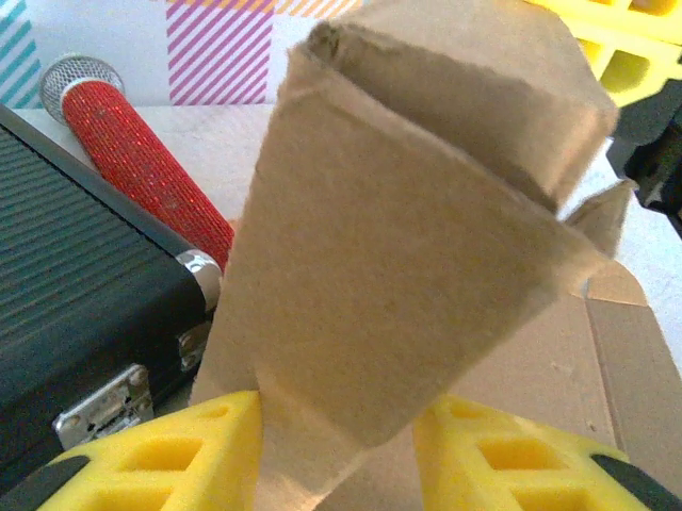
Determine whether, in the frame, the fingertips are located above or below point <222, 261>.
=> below
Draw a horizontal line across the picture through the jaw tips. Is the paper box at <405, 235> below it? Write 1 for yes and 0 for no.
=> 0
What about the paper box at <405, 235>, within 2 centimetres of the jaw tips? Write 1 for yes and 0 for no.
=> 0
